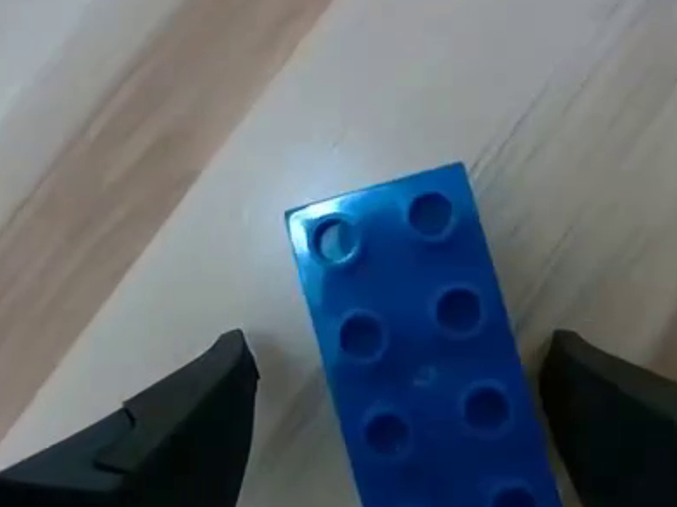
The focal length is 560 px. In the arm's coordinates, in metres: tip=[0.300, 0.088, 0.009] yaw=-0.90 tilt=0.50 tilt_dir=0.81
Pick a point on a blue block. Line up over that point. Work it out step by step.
Blue block: pixel (400, 283)
Spot straight below the gripper: (397, 363)
Error right in the image ≈ 0.000 m
Error up in the image ≈ 0.013 m
Image right, in the arm's axes = (cos(yaw), sin(yaw)) = (cos(-0.90), sin(-0.90)) = (0.622, -0.783)
Image up, in the arm's axes = (-sin(yaw), cos(yaw)) = (0.783, 0.622)
Move = error right · image right + error up · image up = 0.000 · (0.622, -0.783) + 0.013 · (0.783, 0.622) = (0.010, 0.008) m
Goal = tip + move = (0.300, 0.088) + (0.010, 0.008) = (0.310, 0.096) m
Distance to move = √(0.010² + 0.008²) = 0.013 m
Already lined up (within 0.02 m)? 0.013 < 0.02, so yes
